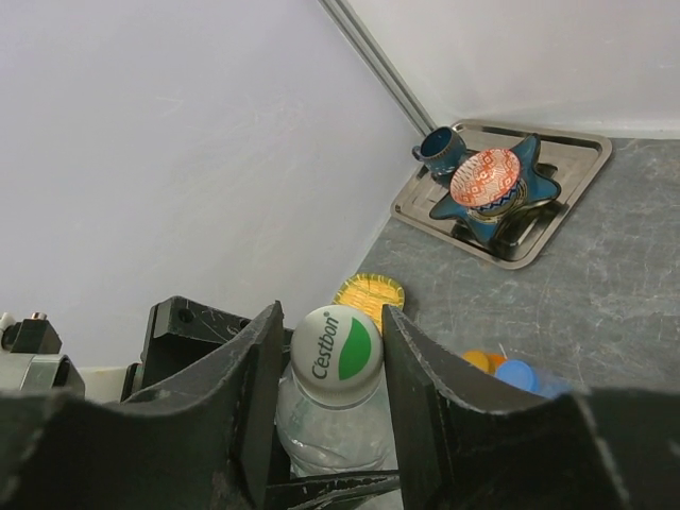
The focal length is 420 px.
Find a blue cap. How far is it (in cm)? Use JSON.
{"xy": [513, 372], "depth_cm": 33.8}
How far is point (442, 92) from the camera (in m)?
0.838
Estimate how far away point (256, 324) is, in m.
0.123
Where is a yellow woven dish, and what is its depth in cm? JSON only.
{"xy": [367, 291], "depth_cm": 78.9}
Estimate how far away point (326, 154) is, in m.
0.838
